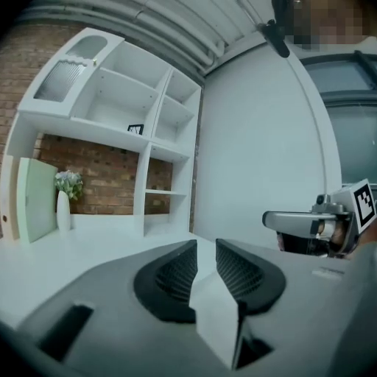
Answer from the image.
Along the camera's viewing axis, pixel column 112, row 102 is 576 mm out.
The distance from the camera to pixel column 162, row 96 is 564 mm.
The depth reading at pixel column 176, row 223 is 775 mm.
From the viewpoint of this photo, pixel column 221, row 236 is 854 mm away.
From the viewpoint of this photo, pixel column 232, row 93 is 856 mm away.
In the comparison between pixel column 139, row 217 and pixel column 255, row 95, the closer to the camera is pixel column 139, row 217.
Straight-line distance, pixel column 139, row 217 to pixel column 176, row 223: 294 mm.
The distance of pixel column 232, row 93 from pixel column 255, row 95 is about 279 mm.
